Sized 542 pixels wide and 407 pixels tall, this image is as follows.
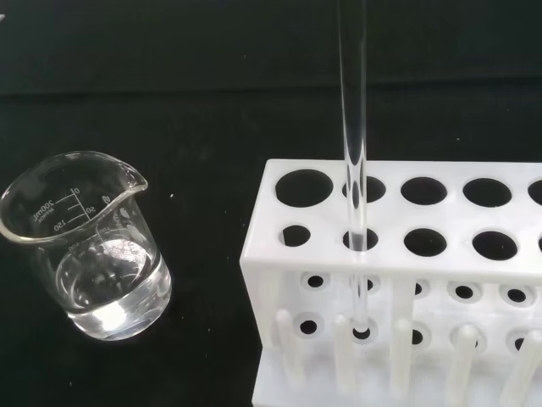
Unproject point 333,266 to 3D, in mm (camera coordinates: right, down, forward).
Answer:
(26, 28, 229)

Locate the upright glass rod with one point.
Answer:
(352, 127)

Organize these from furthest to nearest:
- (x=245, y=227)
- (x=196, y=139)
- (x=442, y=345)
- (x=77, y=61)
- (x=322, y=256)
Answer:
(x=77, y=61) > (x=196, y=139) > (x=245, y=227) > (x=442, y=345) > (x=322, y=256)

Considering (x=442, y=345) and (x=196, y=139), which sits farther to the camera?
(x=196, y=139)

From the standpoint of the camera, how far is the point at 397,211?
0.246 m

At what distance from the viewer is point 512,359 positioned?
0.274m

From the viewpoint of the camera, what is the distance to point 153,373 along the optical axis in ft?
0.990

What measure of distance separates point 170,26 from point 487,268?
49.5 centimetres

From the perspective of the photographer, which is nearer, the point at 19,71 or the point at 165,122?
the point at 165,122

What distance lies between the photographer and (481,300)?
0.299m

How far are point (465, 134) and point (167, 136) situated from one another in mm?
250

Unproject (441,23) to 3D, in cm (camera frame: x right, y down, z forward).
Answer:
(17.1, -18.5, 53.2)

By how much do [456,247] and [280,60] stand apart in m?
0.345

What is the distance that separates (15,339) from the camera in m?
0.330

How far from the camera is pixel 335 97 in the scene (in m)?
0.469

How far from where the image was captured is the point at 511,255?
0.751 feet

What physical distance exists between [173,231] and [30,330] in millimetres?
111

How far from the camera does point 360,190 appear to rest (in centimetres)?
24.7
